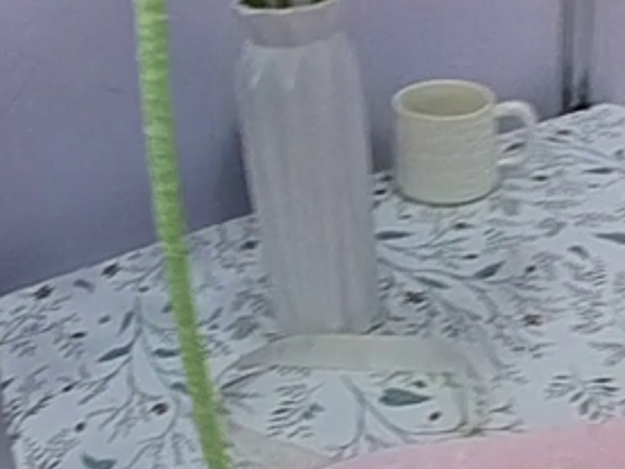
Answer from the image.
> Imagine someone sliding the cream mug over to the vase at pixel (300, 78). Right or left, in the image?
left
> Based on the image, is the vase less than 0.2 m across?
Yes.
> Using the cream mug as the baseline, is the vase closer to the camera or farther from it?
closer
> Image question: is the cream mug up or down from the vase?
down
